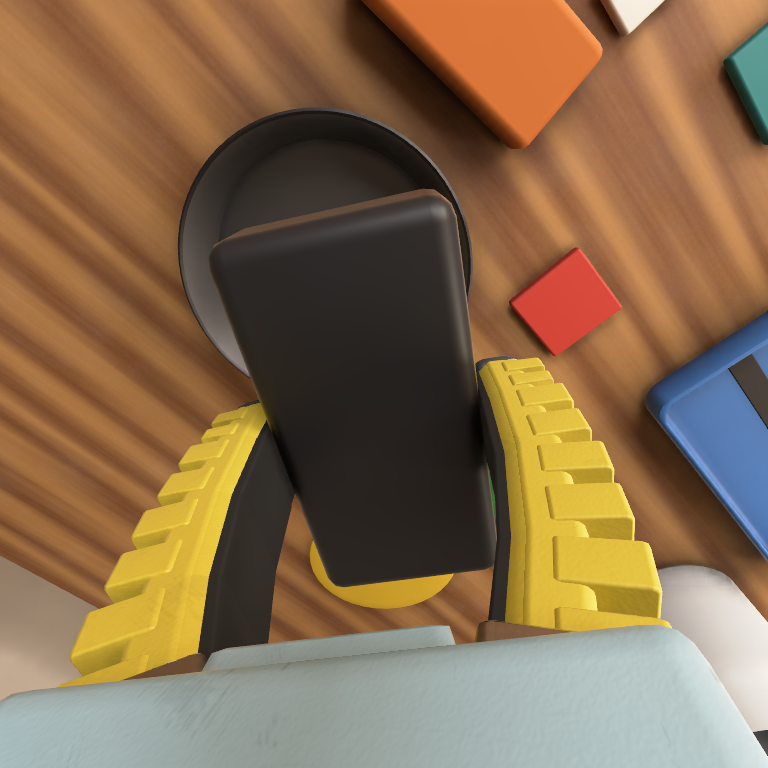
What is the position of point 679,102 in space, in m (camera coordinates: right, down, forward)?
(0.172, -0.164, 0.260)

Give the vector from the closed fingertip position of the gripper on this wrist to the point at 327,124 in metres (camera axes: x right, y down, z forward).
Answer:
(-0.031, -0.157, 0.107)

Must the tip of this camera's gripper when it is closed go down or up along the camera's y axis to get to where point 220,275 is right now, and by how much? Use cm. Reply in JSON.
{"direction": "up", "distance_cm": 3.8}

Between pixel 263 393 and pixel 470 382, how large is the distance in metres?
0.055

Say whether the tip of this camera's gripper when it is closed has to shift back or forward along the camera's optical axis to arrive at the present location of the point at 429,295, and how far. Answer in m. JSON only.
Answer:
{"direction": "back", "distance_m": 0.035}

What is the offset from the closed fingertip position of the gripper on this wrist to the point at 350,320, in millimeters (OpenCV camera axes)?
(-7, -29, -32)

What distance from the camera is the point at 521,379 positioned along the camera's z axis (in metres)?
0.116

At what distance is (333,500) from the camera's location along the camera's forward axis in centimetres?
13.4

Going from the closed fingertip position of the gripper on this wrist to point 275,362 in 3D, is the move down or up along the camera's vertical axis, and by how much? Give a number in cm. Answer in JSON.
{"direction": "up", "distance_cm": 1.9}

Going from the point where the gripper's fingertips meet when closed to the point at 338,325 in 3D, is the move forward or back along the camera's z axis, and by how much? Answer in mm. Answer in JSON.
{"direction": "back", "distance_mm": 31}

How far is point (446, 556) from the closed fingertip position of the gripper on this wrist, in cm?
4.8

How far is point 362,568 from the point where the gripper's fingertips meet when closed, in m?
0.049

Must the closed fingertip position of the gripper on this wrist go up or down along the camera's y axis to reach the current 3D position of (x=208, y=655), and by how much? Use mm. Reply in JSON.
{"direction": "down", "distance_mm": 27}

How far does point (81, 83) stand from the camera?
0.260 m

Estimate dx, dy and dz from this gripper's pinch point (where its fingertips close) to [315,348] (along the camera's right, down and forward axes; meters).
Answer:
(-0.016, -0.022, -0.029)

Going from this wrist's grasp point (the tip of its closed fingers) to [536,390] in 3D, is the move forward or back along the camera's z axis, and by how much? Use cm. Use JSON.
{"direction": "back", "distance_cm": 3.1}

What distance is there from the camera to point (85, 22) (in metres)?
0.247

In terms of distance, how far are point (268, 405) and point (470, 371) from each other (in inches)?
2.14

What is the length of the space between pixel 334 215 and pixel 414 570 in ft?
0.368

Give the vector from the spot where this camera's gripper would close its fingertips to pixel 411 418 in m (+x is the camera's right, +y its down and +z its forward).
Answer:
(0.008, -0.004, -0.020)
